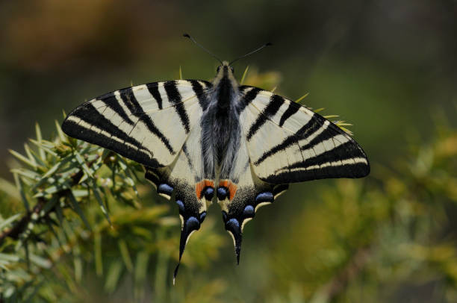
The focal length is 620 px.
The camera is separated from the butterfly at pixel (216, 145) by 15.2 centimetres.
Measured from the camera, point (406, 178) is 14.5 centimetres away.
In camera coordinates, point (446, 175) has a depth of 14.1 centimetres.
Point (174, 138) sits 14.3 centimetres from the camera.
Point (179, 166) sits 14.6 centimetres from the camera.
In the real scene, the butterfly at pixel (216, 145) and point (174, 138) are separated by 1.3 centimetres, point to point.
